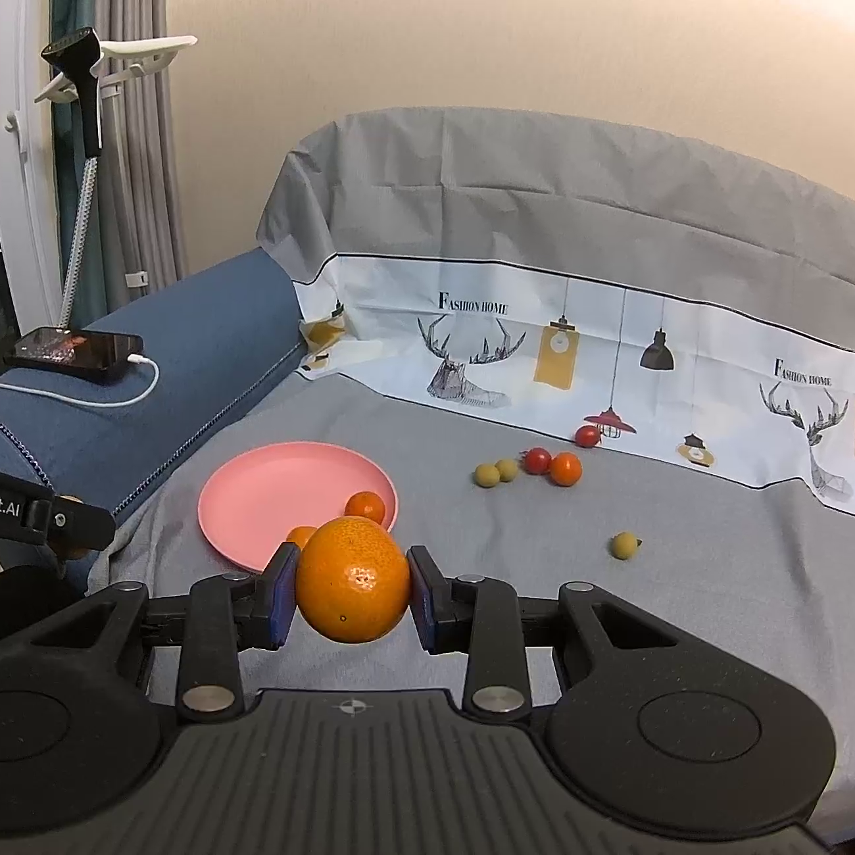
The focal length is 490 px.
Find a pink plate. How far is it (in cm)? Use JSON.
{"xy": [269, 491], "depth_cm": 51.5}
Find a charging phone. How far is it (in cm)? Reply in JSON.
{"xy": [97, 357], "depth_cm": 43.2}
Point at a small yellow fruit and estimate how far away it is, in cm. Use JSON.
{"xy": [485, 476], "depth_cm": 53.8}
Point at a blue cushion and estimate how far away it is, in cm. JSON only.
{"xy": [221, 333], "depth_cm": 59.6}
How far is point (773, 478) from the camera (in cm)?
48.7
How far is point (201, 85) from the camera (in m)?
0.891
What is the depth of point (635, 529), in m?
0.463
